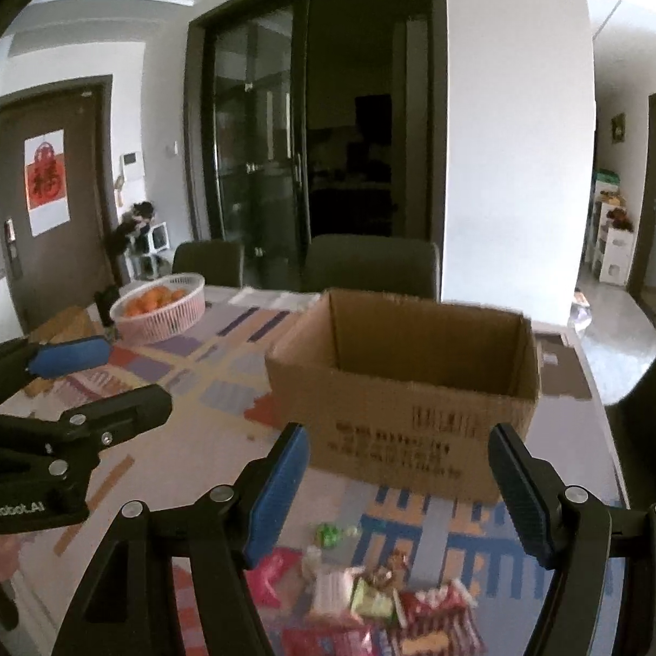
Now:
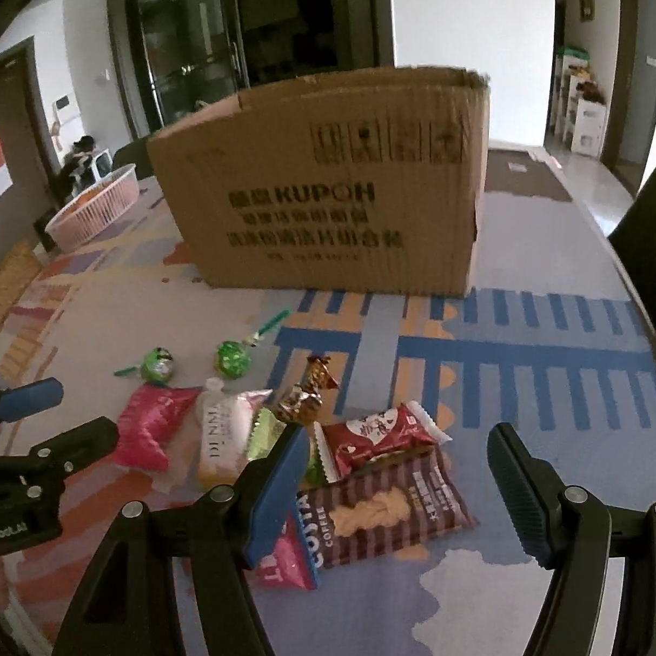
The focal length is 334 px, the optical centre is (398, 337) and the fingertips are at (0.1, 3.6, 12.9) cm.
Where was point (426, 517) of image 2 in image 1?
[458, 647]
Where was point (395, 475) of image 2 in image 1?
[442, 623]
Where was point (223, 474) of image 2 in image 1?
[330, 617]
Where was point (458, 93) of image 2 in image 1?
[519, 407]
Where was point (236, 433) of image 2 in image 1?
[342, 595]
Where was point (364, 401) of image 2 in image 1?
[423, 575]
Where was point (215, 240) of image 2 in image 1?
[315, 441]
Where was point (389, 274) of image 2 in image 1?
[446, 488]
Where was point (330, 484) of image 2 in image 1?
[402, 627]
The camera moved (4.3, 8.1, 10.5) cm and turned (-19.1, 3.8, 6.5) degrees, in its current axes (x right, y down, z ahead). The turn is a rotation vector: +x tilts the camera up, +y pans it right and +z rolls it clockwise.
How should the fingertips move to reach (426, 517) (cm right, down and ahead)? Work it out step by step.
Match in image 1: (458, 647)
Lens distortion: too large to triangulate
Depth by eye ≈ 14.0 cm
Right of the camera ≈ 1.3 cm
Down from the camera ≈ 8.4 cm
Offset = (right, down, depth) − fingertips = (1.3, 8.4, 14.0) − (0.1, 3.6, 12.9) = (1.2, 4.8, 1.1) cm
Would closing now pinch that exact spot? no
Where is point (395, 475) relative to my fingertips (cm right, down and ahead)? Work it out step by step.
Match in image 1: (442, 623)
Lens distortion: too large to triangulate
Depth by eye ≈ 15.4 cm
Right of the camera ≈ -0.2 cm
Down from the camera ≈ 6.8 cm
Offset = (right, down, depth) − fingertips = (-0.2, 6.8, 15.4) − (0.1, 3.6, 12.9) = (-0.3, 3.2, 2.5) cm
Would closing now pinch that exact spot? no
